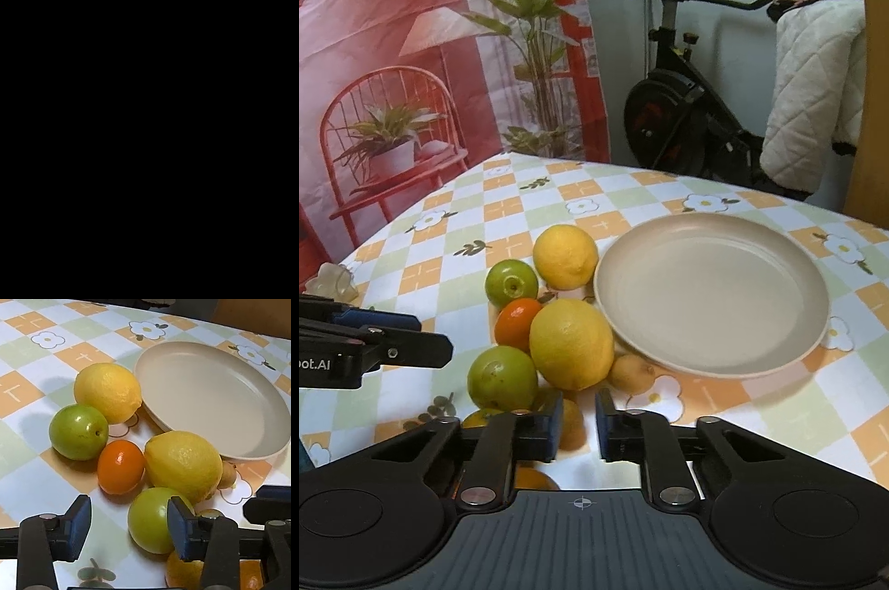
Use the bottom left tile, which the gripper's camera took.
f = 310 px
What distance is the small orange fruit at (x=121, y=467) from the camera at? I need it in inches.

It's roughly 8.9 inches from the lens.

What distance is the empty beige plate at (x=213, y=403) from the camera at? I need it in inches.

It's roughly 13.7 inches from the lens.

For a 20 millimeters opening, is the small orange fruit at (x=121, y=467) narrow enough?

No

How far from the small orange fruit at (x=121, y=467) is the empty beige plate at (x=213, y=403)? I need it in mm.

About 172 millimeters apart.

